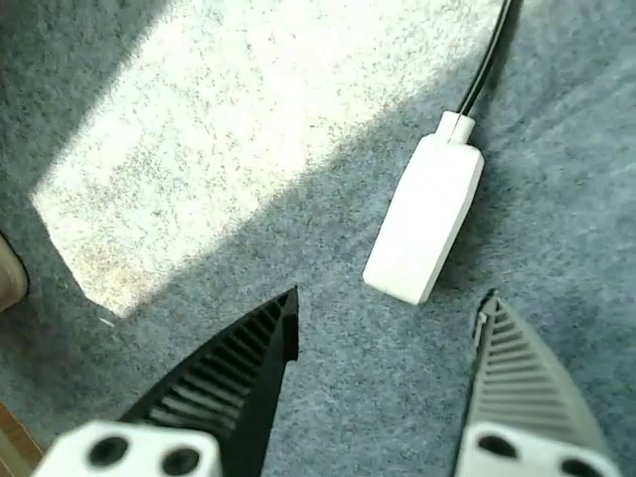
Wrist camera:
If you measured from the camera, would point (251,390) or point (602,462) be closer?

point (602,462)

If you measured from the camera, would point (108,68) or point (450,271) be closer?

point (450,271)

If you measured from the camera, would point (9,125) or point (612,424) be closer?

point (612,424)

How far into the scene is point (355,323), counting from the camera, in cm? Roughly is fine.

19 cm

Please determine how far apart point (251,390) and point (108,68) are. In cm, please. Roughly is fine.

17 cm

